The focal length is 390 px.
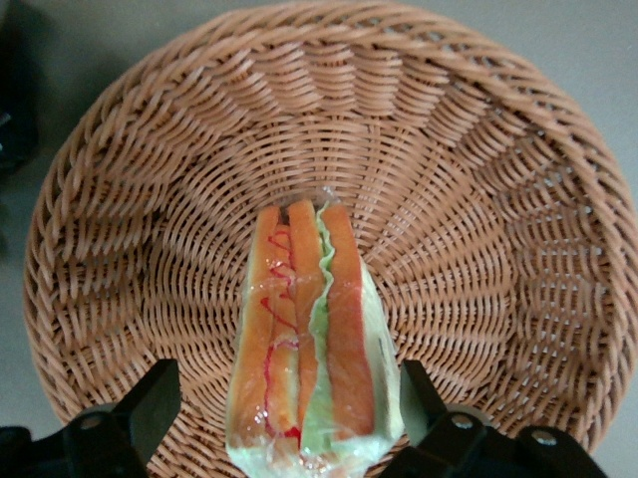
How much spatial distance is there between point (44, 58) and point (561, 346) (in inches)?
12.54

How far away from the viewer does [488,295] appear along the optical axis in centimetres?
22.2

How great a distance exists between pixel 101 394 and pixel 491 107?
247mm

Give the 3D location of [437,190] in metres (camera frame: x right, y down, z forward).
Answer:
(0.062, -0.029, 0.206)

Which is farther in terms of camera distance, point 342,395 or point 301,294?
point 301,294

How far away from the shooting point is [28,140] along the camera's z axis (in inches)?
8.23

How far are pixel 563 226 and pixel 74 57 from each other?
26.8 centimetres

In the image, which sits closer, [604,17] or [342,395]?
[342,395]

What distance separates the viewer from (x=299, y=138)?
204mm

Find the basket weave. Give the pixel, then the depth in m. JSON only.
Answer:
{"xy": [478, 250], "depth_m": 0.216}

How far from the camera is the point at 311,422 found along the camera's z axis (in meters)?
0.110

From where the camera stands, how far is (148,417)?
12.3cm

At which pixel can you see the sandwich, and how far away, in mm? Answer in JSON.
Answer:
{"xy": [304, 340], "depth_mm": 130}

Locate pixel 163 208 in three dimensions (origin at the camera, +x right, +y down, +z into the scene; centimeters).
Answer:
(-8.8, -2.0, 21.6)

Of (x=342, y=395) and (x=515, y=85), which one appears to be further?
(x=515, y=85)

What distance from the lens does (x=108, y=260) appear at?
8.14 inches

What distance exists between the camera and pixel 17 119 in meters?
0.204

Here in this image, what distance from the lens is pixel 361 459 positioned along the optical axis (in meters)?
0.110

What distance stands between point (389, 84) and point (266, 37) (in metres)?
0.058
